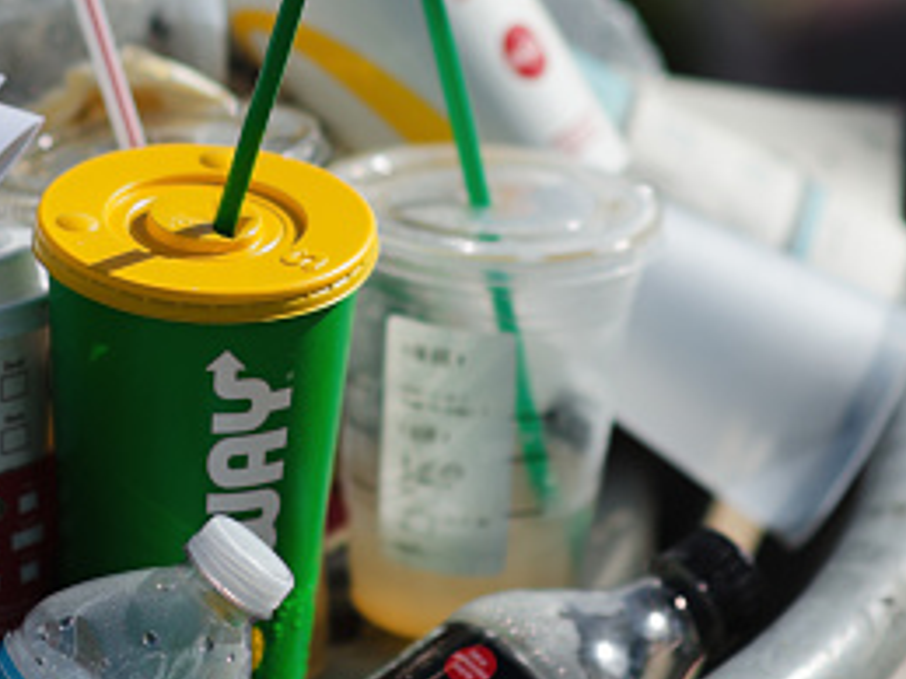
[request] How far is the green straw @ x=484, y=201 from the clear plastic cup @ x=484, y=376?
[reply] 0.052 metres
[request] From where this photo was taken, how far away is the clear plastic cup @ x=484, y=376?
[reply] 0.854 metres
[request] The green plastic cup @ x=204, y=369: more than 0.37 metres from the lens or not? (yes/no)
[reply] yes
